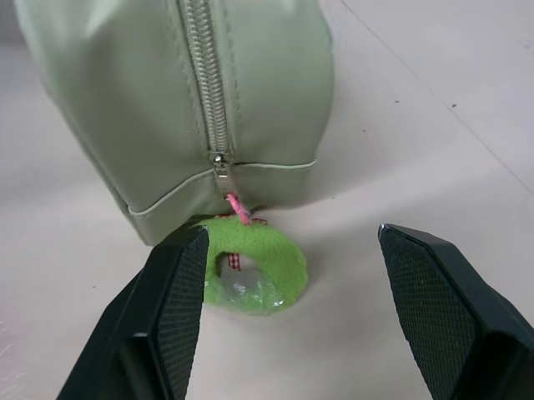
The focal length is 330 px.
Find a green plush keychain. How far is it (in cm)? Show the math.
Pixel: (280, 262)
Endpoints: (251, 223), (257, 314)
Size in the image = sqrt((257 - 251)^2 + (314 - 223)^2) = 91 px
Real size ≈ 4.7 cm
Depth = focal length * real size / size in the image = 330 * 4.7 / 91 = 17.0 cm
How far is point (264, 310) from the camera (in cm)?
17.1
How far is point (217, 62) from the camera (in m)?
0.12
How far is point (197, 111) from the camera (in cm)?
12.5
